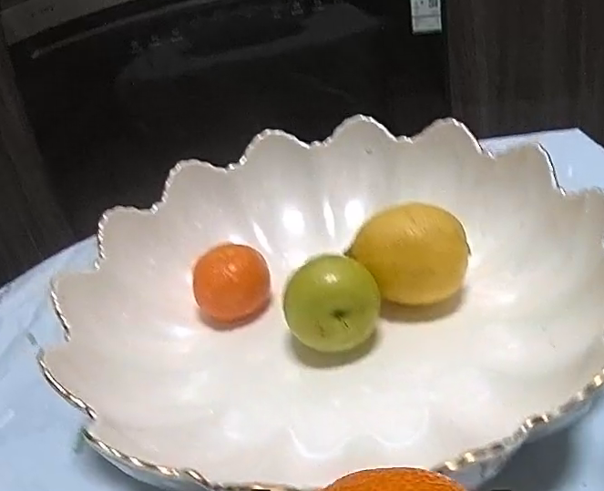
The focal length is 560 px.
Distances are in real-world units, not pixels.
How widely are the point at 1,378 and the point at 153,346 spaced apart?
0.122 m

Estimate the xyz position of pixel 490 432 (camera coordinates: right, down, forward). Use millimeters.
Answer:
(78, 76, 214)

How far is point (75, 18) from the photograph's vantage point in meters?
0.659

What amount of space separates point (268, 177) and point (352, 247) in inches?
4.30

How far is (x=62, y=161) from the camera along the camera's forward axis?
0.758m

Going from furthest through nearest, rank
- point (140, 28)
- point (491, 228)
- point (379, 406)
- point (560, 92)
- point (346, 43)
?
point (560, 92) → point (346, 43) → point (140, 28) → point (491, 228) → point (379, 406)

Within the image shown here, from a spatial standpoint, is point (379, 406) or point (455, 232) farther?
point (455, 232)

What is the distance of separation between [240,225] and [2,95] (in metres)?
0.532

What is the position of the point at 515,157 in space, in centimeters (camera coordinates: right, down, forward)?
(12.5, -5.7, 31.8)

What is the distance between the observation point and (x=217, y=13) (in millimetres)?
694

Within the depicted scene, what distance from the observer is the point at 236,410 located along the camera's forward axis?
0.260 m

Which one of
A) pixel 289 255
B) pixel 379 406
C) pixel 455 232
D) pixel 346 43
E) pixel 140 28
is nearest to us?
pixel 379 406

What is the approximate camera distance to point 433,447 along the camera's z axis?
0.722 ft

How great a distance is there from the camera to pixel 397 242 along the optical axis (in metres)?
0.278

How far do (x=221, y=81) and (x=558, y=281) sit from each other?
588 mm

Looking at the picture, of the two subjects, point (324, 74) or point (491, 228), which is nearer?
point (491, 228)

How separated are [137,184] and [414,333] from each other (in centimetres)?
61.2

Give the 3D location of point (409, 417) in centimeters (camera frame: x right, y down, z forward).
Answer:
(4.8, 7.7, 23.9)

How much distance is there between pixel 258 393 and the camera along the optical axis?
267 mm

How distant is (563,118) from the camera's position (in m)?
0.839

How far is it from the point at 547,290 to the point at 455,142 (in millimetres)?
122

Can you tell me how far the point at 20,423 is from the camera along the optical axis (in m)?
0.283

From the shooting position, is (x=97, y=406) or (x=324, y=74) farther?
(x=324, y=74)
